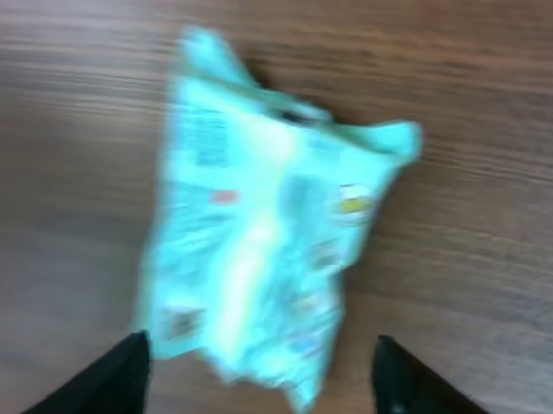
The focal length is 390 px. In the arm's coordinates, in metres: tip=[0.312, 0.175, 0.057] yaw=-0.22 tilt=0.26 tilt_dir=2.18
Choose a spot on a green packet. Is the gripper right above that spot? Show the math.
Green packet: pixel (278, 176)
Spot straight below the gripper: (279, 295)
Error right in the image ≈ -0.001 m
Error up in the image ≈ 0.039 m
Image right, in the arm's axes = (cos(yaw), sin(yaw)) = (cos(-0.22), sin(-0.22)) = (0.976, -0.218)
Image up, in the arm's axes = (-sin(yaw), cos(yaw)) = (0.218, 0.976)
Move = error right × image right + error up × image up = -0.001 × (0.976, -0.218) + 0.039 × (0.218, 0.976) = (0.008, 0.038) m
Goal = tip + move = (0.312, 0.175) + (0.008, 0.038) = (0.320, 0.213) m
Length of the move = √(0.008² + 0.038²) = 0.039 m
Lined up (within 0.02 m)? 0.039 ≥ 0.02, so no
